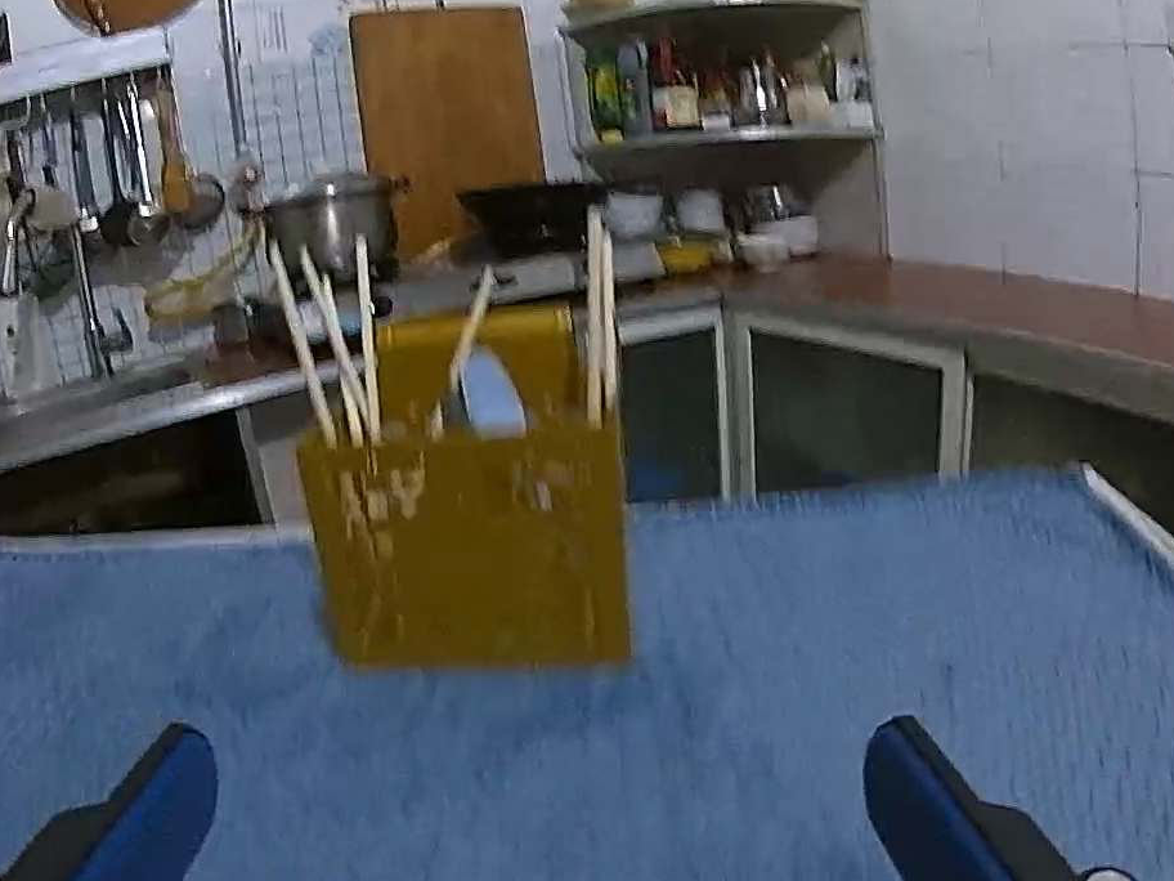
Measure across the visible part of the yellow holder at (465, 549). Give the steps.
Real size ≈ 14.9 cm
Edges: (307, 497), (622, 483)
Size in the image = √((622 − 307)² + (497 − 483)²) = 315 px
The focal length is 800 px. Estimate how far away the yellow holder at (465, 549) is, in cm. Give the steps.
Distance = focal length × real size / size in the image = 800 × 14.9 / 315 = 37.8 cm
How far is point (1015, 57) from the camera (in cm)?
122.2
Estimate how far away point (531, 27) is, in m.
1.707
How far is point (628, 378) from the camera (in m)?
1.423
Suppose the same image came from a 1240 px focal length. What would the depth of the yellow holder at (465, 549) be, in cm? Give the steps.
Distance = focal length × real size / size in the image = 1240 × 14.9 / 315 = 58.7 cm
